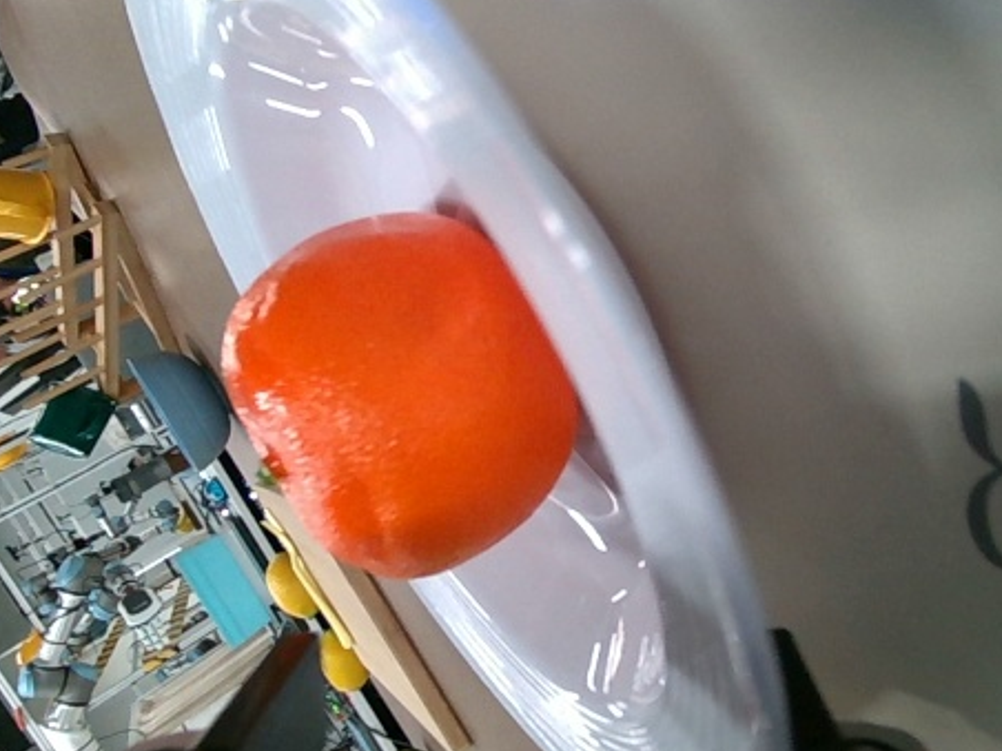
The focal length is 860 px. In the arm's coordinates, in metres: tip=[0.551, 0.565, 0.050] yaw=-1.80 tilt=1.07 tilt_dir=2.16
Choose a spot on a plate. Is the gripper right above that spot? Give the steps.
Plate: at (324, 96)
Spot straight below the gripper: (701, 526)
Offset right in the picture ≈ -0.117 m
Offset up in the picture ≈ 0.056 m
Picture right, in the arm's axes = (cos(yaw), sin(yaw)) = (cos(-1.80), sin(-1.80)) = (-0.227, -0.974)
Picture up, in the arm's axes = (-sin(yaw), cos(yaw)) = (0.974, -0.227)
Move = offset right · picture right + offset up · picture up = -0.117 · (-0.227, -0.974) + 0.056 · (0.974, -0.227) = (0.081, 0.101) m
Target = tip + move = (0.551, 0.565) + (0.081, 0.101) = (0.632, 0.666) m
Length of the move = √(0.081² + 0.101²) = 0.129 m
Lined up (within 0.02 m)? 0.129 ≥ 0.02, so no
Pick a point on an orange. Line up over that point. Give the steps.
Orange: at (397, 377)
Spot straight below the gripper: (701, 526)
Offset right in the picture ≈ -0.035 m
Offset up in the picture ≈ 0.049 m
Picture right, in the arm's axes = (cos(yaw), sin(yaw)) = (cos(-1.80), sin(-1.80)) = (-0.227, -0.974)
Picture up, in the arm's axes = (-sin(yaw), cos(yaw)) = (0.974, -0.227)
Move = offset right · picture right + offset up · picture up = -0.035 · (-0.227, -0.974) + 0.049 · (0.974, -0.227) = (0.056, 0.023) m
Target = tip + move = (0.551, 0.565) + (0.056, 0.023) = (0.607, 0.588) m
Length of the move = √(0.056² + 0.023²) = 0.061 m
Lined up before the move (within 0.02 m)? 0.061 ≥ 0.02, so no
